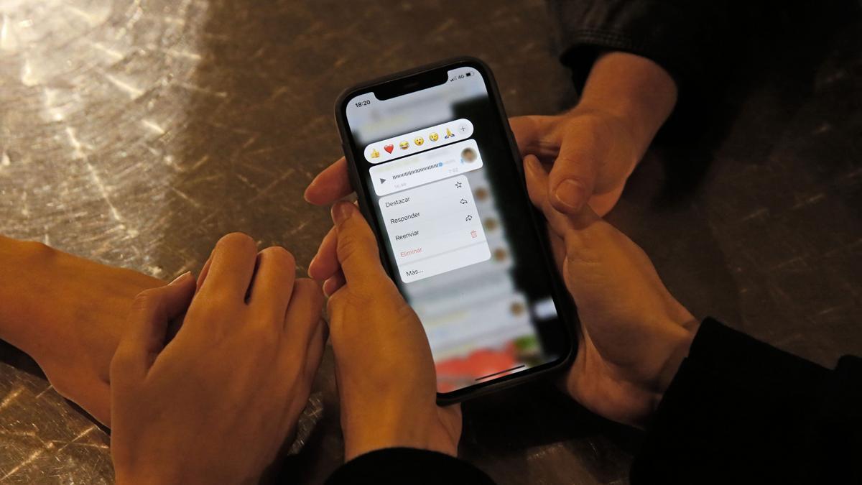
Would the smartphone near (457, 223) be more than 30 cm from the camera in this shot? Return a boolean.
True
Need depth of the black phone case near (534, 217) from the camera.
39.9 cm
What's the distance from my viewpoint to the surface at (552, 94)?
47.8 cm
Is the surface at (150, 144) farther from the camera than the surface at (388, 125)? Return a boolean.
True
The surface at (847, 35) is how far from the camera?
47.5 cm
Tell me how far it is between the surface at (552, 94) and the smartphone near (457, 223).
12.1 cm
